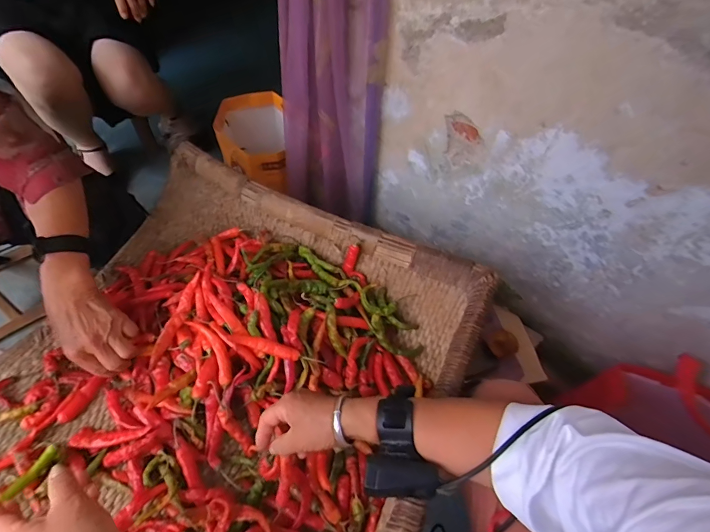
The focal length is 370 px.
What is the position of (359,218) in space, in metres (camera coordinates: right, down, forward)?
(0.011, -0.112, 0.883)

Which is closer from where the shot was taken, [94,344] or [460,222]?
[94,344]

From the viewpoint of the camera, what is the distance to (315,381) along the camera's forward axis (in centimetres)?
51.7

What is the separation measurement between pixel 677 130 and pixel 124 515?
32.02 inches

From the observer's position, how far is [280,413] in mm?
403

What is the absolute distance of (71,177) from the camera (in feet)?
1.751

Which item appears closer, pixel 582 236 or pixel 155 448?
pixel 155 448

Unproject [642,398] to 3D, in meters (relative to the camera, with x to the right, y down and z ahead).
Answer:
(0.492, 0.227, 0.631)

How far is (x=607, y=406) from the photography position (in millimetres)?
641

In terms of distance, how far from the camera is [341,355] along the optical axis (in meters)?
0.542

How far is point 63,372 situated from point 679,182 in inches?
35.08

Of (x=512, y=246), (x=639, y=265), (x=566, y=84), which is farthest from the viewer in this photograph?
(x=512, y=246)

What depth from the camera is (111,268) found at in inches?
23.74

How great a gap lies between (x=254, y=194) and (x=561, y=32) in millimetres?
500

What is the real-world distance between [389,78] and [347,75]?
0.252 ft

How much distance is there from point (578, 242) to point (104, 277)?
79.3 cm

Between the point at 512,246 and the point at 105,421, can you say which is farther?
the point at 512,246

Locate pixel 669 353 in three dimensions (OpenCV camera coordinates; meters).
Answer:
(0.566, 0.157, 0.665)

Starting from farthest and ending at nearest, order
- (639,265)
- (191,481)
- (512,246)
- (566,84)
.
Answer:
(512,246) → (639,265) → (566,84) → (191,481)

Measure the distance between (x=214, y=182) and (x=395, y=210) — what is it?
0.385m

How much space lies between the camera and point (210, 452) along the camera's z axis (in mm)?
456

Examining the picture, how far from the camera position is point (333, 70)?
601 millimetres

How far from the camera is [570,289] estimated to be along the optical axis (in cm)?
71.2
